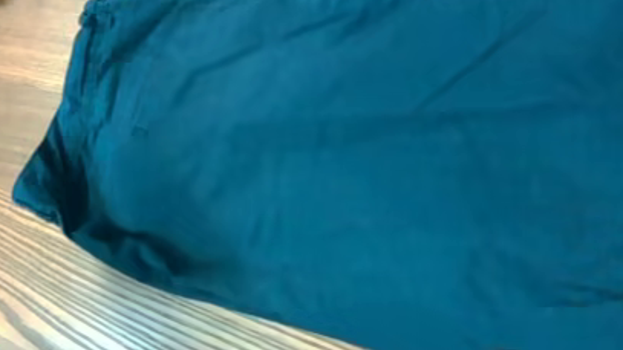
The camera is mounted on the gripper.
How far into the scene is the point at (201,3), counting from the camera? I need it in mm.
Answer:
400 mm.
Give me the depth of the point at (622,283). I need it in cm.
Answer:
30.5 cm.
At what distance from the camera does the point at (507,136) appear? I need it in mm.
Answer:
328 mm.
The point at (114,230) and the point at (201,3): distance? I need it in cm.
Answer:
20.8 cm.
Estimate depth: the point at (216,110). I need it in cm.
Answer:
38.7 cm.
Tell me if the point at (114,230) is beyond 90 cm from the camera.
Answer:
No.
